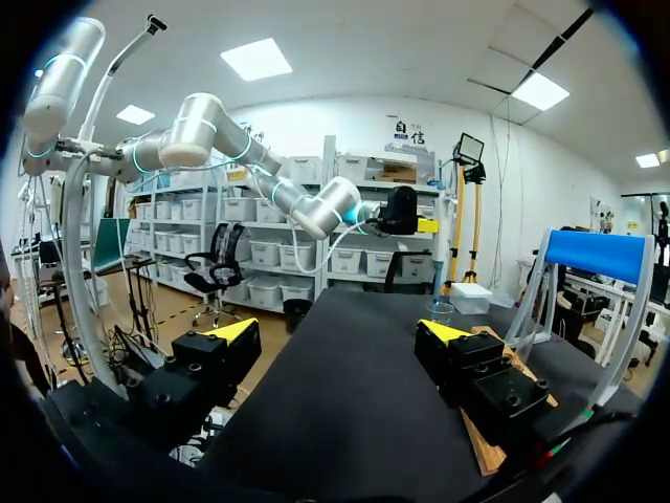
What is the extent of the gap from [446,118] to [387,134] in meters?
0.811

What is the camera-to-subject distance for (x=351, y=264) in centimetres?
195.1

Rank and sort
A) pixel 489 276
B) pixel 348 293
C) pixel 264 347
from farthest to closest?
pixel 489 276 → pixel 264 347 → pixel 348 293

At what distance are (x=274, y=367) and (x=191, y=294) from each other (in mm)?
2794

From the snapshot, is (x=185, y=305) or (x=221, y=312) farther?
(x=185, y=305)

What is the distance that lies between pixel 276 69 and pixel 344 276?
2261 mm

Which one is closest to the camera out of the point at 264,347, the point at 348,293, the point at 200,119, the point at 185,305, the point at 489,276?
the point at 200,119

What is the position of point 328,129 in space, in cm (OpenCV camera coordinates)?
(-13.3, -137.9, 237.6)

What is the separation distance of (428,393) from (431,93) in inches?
111.33

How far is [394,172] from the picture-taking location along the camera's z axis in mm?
2076

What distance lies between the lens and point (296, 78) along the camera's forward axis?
6.411 ft

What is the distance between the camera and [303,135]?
7.948 ft

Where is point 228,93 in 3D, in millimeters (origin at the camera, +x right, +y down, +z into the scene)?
(-1450, -1986, 2122)

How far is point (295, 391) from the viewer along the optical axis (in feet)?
0.870

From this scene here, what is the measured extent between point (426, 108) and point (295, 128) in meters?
1.644

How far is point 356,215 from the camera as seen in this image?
63.0 centimetres

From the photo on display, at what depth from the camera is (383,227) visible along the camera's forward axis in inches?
20.10

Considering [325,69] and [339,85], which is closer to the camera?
[325,69]

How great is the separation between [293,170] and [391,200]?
67.79 inches

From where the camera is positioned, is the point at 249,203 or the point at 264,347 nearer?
the point at 264,347

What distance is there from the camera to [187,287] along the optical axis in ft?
7.545

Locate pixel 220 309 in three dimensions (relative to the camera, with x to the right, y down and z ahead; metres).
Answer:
(-1.153, 0.622, 1.857)

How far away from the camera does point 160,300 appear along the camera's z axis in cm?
199.7
